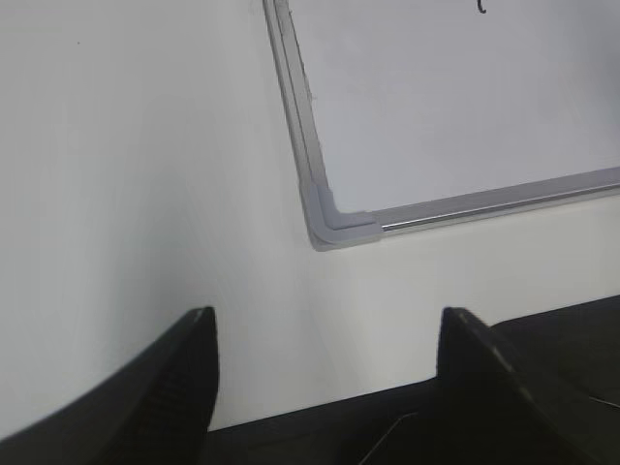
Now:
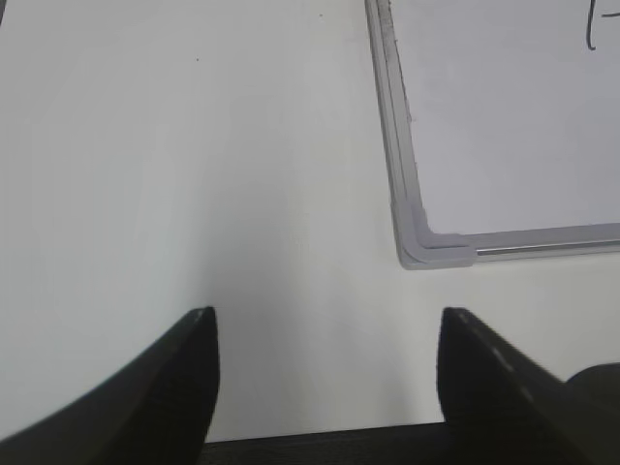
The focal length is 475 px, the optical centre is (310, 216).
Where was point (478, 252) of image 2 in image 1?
[383, 228]
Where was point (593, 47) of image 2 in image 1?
[484, 10]
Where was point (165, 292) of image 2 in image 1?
[67, 302]
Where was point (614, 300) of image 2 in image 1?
[509, 260]
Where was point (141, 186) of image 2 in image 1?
[28, 190]
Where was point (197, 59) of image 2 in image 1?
[76, 41]
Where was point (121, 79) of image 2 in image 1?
out of view
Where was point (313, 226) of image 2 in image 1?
[221, 216]
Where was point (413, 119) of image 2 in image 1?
[313, 97]
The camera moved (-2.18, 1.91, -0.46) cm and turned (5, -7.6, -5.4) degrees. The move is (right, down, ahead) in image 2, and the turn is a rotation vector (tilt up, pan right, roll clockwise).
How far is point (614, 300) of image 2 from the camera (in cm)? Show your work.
Same point in image 1: (509, 260)
Lens distortion: small
Corrected for the turn = (509, 260) rotated by (-5, 7.6, 5.4) degrees = (584, 330)
Parallax in x = 584 - 614 = -30 px
Pixels from centre = 584 - 310 = 274 px
Depth = (focal length * move right - pixels from centre * move ahead) / parallax = (475 * (-2.18) - 274 * (-0.46)) / (-30) = (-1035.5 - (-126.04)) / (-30) = -909.46 / (-30) = 30.3 cm
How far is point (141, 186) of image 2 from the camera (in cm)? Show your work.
Same point in image 1: (28, 190)
Lens distortion: small
Corrected for the turn = (28, 190) rotated by (-5, 7.6, 5.4) degrees = (110, 210)
Parallax in x = 110 - 141 = -31 px
Pixels from centre = 110 - 310 = -200 px
Depth = (focal length * move right - pixels from centre * move ahead) / parallax = (475 * (-2.18) - (-200) * (-0.46)) / (-31) = (-1035.5 - 92) / (-31) = -1127.5 / (-31) = 36.4 cm
